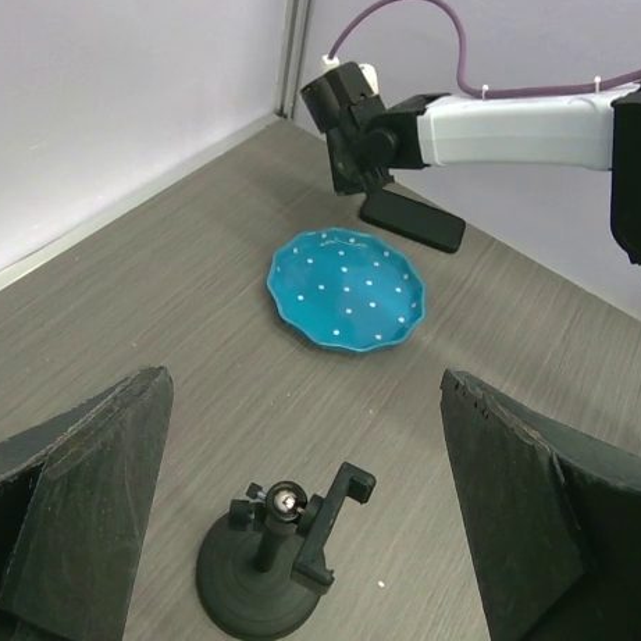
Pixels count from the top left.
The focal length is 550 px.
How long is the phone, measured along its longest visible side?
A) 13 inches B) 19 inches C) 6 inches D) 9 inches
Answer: C
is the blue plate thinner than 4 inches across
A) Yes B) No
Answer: B
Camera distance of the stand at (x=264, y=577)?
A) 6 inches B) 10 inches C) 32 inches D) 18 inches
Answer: D
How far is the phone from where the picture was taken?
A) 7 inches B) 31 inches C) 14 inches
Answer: B
